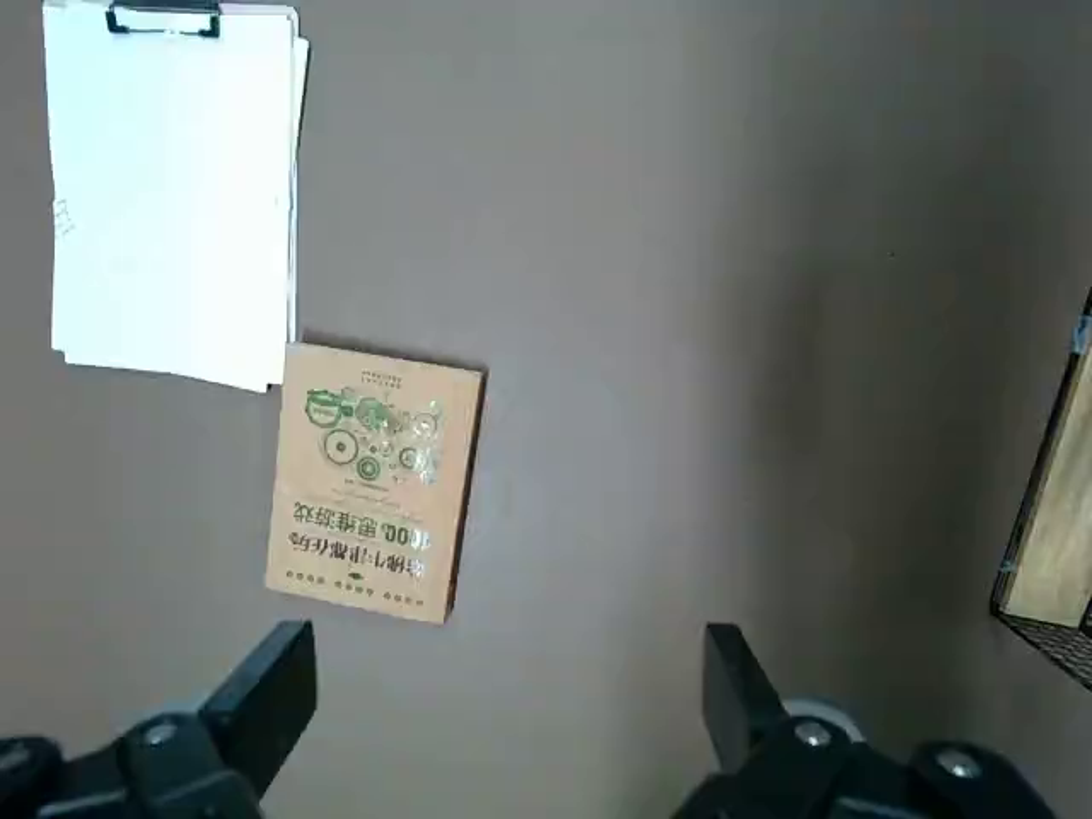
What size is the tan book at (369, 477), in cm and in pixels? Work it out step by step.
Real size ≈ 23.5 cm
Edge pixels: (351, 606), (388, 353)
Apparent size = sqrt((388 - 351)^2 + (606 - 353)^2) = 256 px
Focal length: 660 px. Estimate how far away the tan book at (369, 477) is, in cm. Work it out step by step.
Depth = focal length * real size / apparent size = 660 * 23.5 / 256 = 60.6 cm
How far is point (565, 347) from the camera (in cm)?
56.2
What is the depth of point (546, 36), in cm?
52.2
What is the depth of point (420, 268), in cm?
56.2
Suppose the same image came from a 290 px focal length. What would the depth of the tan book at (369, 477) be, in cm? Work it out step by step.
Depth = focal length * real size / apparent size = 290 * 23.5 / 256 = 26.6 cm
